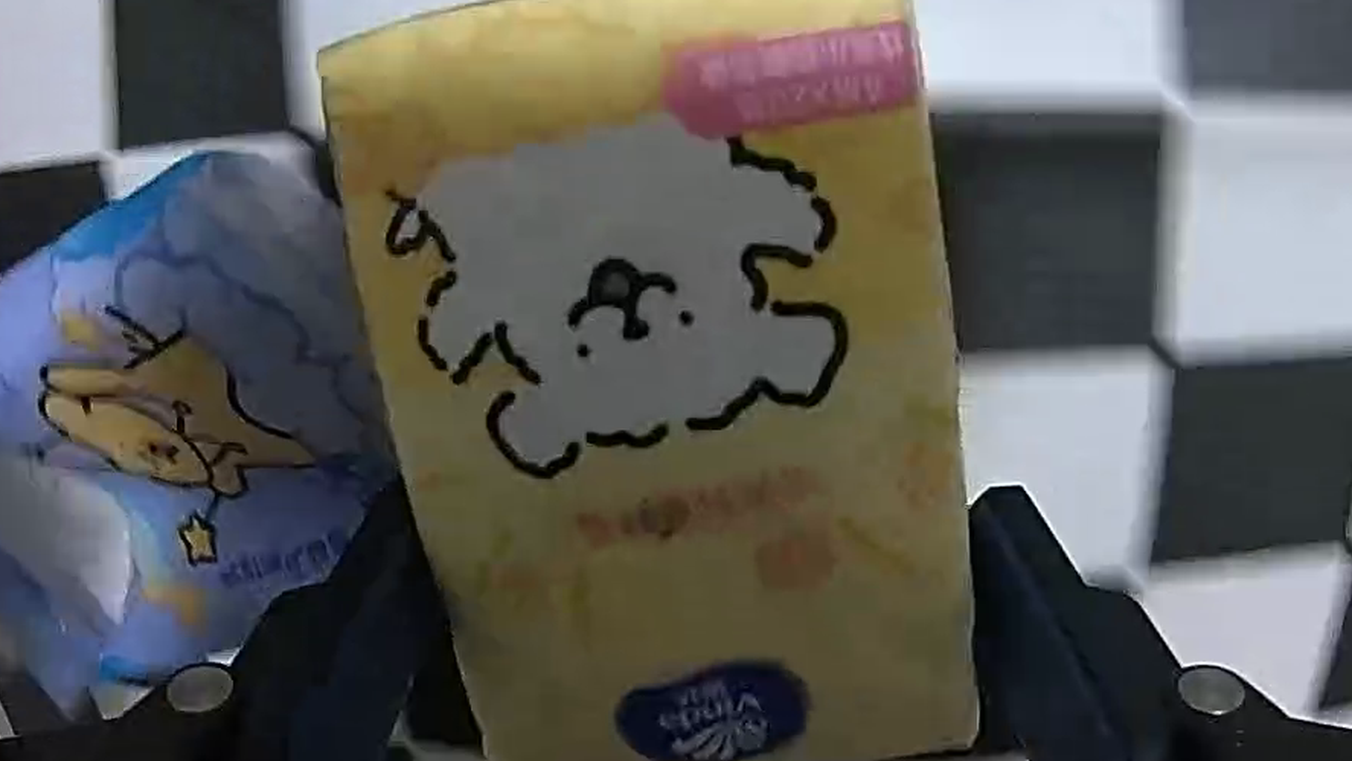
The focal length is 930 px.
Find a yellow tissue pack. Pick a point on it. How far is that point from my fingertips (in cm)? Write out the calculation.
Where the fingertips would meet: pixel (720, 509), depth ≈ 12.9 cm
Yellow tissue pack: pixel (645, 237), depth ≈ 7.9 cm
Forward = object depth - fingertip depth = 7.9 - 12.9 = -5.0 cm
Right of the fingertips ≈ -0.7 cm
Down from the fingertips ≈ -3.8 cm
Straight-line distance = √(forward² + right² + down²) = √((-5.0)² + (-0.7)² + (-3.8)²) = 6.3 cm
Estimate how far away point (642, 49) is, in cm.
7.6
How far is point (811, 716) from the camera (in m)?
0.087
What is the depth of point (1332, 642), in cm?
13.7
